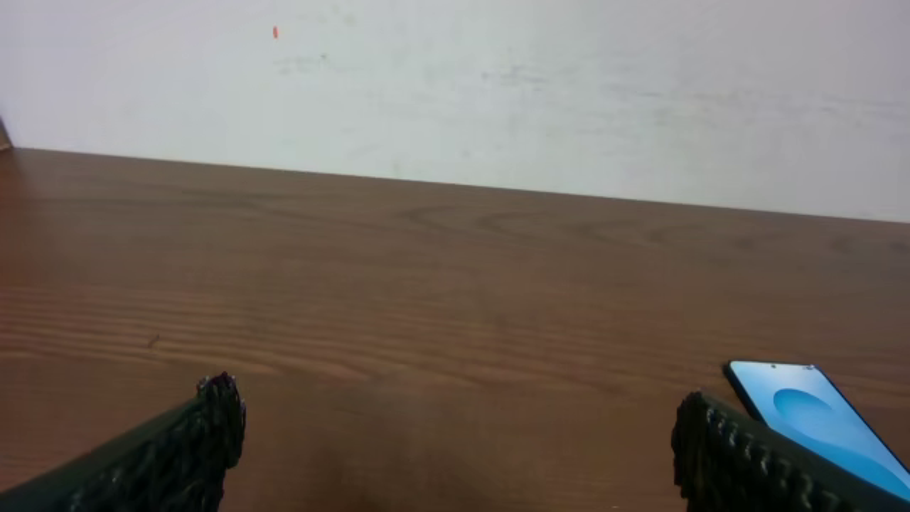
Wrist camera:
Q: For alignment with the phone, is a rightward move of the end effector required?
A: Yes.
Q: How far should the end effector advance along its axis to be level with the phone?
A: I'd say 18 centimeters.
